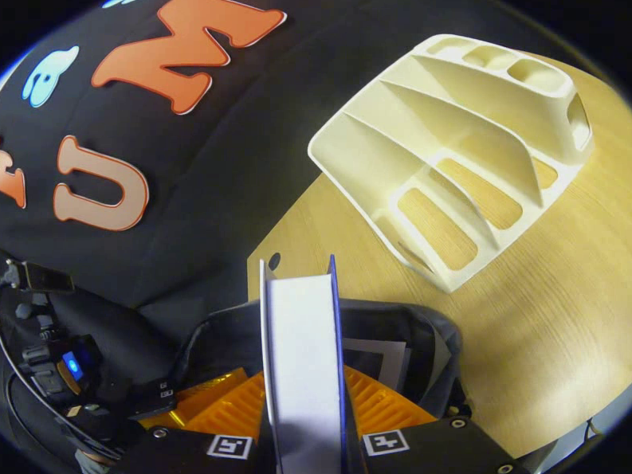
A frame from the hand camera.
**Please determine whether the book at (302, 344) is closer to the camera than pixel (412, 129).**
yes

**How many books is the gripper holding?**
The gripper is holding one book.

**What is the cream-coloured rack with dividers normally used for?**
It is normally used for holding and organizing things such as books or files.

**Estimate, in the real 3D scene, the distance from pixel (481, 119) to pixel (334, 220). Use centimetres. Leave out the unit.**
37.4

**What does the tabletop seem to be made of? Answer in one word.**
Wood

